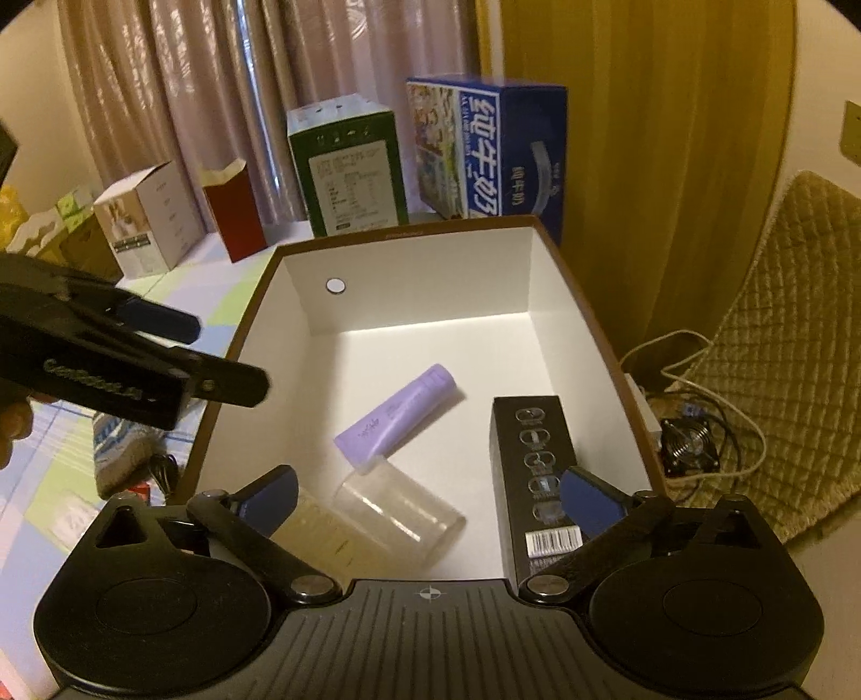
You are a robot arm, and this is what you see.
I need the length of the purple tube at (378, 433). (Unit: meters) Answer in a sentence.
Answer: The object referred to as the purple tube at (378, 433) is roughly 0.110 m long.
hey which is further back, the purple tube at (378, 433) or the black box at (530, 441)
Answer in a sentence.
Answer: In terms of distance to the camera, between the purple tube at (378, 433) and the black box at (530, 441) the larger belongs to the purple tube.
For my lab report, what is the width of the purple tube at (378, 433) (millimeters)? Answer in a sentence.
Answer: In reality, the purple tube at (378, 433) is 34 mm wide.
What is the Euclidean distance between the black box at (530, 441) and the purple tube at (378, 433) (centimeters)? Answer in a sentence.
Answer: A straight line from the black box at (530, 441) to the purple tube at (378, 433) would be 13.8 cm long.
